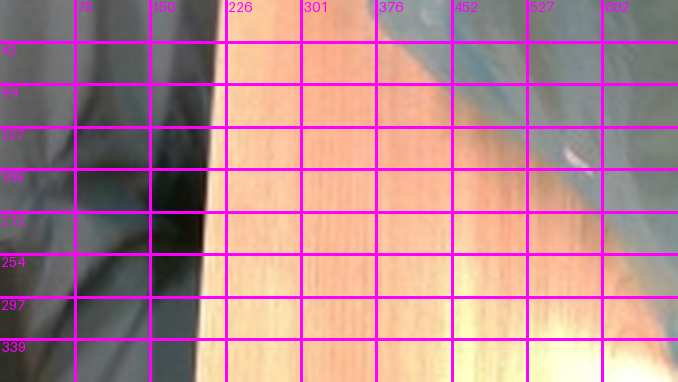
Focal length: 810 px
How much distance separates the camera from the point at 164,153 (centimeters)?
40.5 cm.
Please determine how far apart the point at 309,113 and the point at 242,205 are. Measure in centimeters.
3.6 cm.
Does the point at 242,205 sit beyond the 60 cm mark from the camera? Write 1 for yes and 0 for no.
0
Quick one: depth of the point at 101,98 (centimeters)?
36.8 cm.
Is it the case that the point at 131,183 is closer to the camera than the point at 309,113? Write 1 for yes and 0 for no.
0
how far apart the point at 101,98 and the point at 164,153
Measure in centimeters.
4.8 cm.
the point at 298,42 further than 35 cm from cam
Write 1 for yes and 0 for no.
0
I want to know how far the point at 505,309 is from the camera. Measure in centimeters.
23.8 cm.
